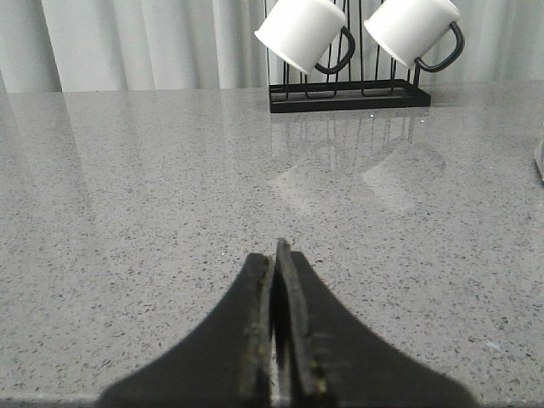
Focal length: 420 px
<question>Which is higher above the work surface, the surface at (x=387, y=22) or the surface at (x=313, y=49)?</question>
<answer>The surface at (x=387, y=22)</answer>
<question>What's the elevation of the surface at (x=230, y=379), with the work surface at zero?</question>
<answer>0.105 metres</answer>
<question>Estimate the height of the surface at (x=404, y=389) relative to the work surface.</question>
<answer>0.104 metres</answer>
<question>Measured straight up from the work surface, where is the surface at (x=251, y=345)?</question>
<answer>0.102 metres</answer>
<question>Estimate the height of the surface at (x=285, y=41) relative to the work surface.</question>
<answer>0.099 metres</answer>
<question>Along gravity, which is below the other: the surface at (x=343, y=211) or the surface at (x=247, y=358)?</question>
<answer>The surface at (x=343, y=211)</answer>
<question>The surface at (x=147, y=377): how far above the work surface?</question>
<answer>0.106 metres</answer>
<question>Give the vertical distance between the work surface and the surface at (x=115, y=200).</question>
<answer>0.000 metres</answer>
